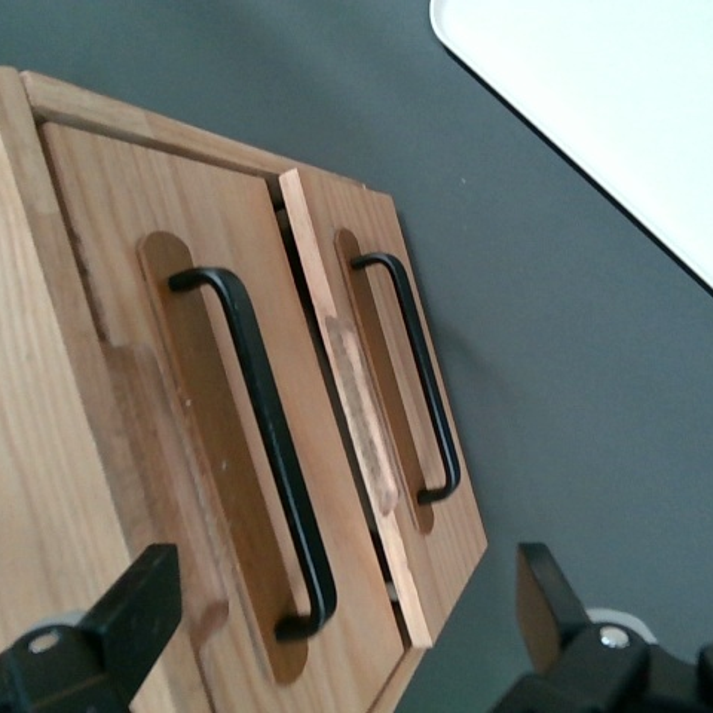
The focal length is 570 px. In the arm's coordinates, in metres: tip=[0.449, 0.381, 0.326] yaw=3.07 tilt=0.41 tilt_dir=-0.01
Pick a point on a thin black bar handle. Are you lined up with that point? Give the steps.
Thin black bar handle: at (230, 290)
Spot straight below the gripper: (535, 361)
Gap right in the image ~ -0.082 m
Gap up in the image ~ 0.068 m
Image right, in the arm's axes = (cos(yaw), sin(yaw)) = (cos(3.07), sin(3.07)) = (-0.997, 0.072)
Image up, in the arm's axes = (-sin(yaw), cos(yaw)) = (-0.072, -0.997)
Move = gap right * image right + gap up * image up = -0.082 * (-0.997, 0.072) + 0.068 * (-0.072, -0.997) = (0.077, -0.074) m
New position = tip + move = (0.449, 0.381) + (0.077, -0.074) = (0.526, 0.307) m
Length of the move = sqrt(0.077**2 + (-0.074)**2) = 0.107 m
Lined up (within 0.02 m)? 0.107 >= 0.02, so no
